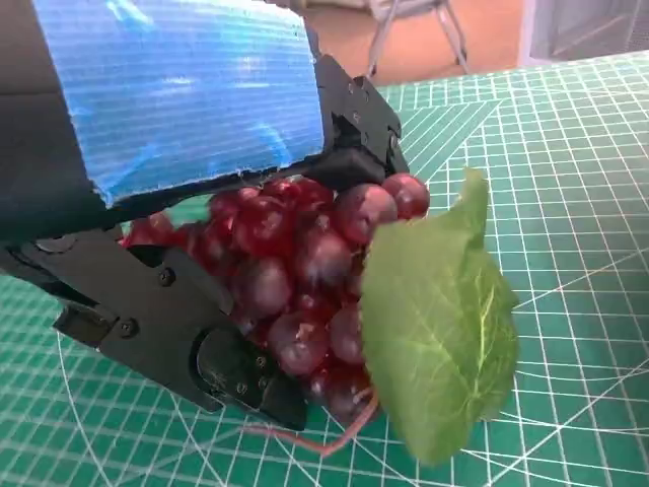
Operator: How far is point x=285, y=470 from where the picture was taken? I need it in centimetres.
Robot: 12.3 cm
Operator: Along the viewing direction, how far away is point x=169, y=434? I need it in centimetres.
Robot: 14.1 cm
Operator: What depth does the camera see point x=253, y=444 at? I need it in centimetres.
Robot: 13.1 cm
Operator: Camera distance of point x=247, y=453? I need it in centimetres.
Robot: 13.0 cm
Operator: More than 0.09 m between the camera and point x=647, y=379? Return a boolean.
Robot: true
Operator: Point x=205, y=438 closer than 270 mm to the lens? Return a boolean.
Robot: true
